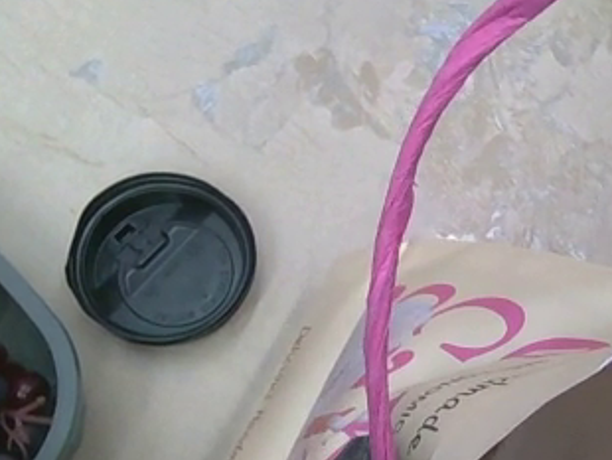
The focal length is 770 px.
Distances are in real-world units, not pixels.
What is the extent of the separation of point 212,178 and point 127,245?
0.064 m

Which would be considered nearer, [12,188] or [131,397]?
[131,397]

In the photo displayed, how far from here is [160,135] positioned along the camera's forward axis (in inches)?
18.58

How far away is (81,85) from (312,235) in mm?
165

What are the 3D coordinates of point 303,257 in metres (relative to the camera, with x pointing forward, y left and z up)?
(0.434, 0.001, -0.016)

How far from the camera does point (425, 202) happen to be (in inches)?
17.30

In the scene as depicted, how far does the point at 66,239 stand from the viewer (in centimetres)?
45.0

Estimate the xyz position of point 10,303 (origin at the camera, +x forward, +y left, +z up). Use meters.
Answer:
(0.412, 0.145, -0.038)

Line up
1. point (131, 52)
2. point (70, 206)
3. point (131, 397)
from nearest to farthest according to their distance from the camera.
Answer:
point (131, 397) < point (70, 206) < point (131, 52)

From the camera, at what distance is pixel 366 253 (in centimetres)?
40.4

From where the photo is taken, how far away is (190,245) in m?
0.426

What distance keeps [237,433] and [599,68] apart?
0.304 m

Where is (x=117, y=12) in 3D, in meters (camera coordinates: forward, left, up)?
(0.508, 0.110, 0.128)

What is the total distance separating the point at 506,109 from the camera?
459mm

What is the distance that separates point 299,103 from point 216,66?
5.5 cm

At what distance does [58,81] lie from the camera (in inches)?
19.35

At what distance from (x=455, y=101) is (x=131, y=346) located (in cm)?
23.1

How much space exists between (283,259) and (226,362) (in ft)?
0.211

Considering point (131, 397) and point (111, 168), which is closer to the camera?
point (131, 397)

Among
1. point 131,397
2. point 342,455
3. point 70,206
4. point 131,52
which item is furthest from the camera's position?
point 131,52

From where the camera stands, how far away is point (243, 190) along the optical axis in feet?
1.487

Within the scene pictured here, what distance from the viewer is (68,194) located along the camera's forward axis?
46.1 centimetres

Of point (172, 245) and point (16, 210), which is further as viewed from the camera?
point (16, 210)
